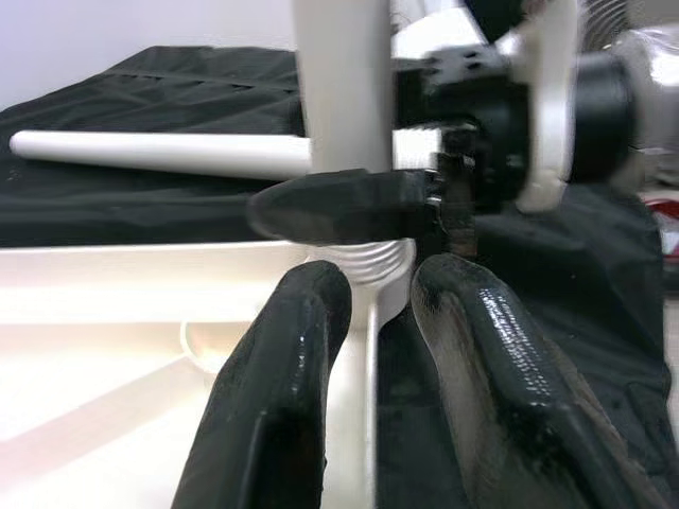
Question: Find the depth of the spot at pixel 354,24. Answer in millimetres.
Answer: It's roughly 147mm from the lens.

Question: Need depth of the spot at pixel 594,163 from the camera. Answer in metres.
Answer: Roughly 0.159m from the viewpoint.

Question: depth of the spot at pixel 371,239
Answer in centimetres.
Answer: Roughly 15.7cm.

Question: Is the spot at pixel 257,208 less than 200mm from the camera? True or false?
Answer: True.

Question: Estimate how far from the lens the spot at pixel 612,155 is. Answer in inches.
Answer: Approximately 6.2in.

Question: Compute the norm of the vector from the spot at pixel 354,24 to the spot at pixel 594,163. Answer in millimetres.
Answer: Around 101mm, point to point.

